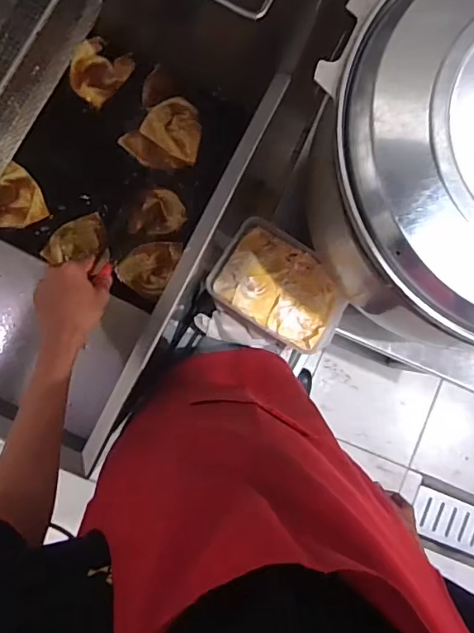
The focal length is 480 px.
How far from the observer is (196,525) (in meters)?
0.288

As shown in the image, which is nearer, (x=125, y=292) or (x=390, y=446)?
(x=125, y=292)

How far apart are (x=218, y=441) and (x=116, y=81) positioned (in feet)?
2.092

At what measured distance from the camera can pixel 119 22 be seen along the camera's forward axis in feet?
2.522

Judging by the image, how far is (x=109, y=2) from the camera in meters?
0.753

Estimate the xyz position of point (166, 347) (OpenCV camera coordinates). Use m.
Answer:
(-0.154, 0.067, 1.046)

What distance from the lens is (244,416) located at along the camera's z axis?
51.2 cm

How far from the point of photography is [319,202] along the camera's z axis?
735 mm

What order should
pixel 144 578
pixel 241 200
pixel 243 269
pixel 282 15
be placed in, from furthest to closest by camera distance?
1. pixel 241 200
2. pixel 243 269
3. pixel 282 15
4. pixel 144 578

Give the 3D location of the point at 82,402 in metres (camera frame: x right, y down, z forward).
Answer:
(-0.221, 0.122, 0.686)

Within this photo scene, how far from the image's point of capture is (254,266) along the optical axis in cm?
87.4

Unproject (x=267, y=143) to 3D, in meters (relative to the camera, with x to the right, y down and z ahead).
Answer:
(0.066, -0.368, 1.021)

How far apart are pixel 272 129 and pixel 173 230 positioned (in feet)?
1.243

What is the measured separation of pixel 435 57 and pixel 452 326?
297mm

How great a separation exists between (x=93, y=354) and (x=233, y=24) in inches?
21.06

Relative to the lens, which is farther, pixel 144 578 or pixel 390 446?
pixel 390 446

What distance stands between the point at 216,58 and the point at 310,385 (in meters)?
0.959

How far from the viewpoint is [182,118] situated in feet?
2.615

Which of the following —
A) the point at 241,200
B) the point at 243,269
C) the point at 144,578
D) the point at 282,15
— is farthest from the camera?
the point at 241,200

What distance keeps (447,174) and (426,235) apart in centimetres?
7.0

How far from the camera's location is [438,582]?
12.46 inches

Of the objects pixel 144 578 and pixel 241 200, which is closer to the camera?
pixel 144 578

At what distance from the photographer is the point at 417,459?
1.462 metres
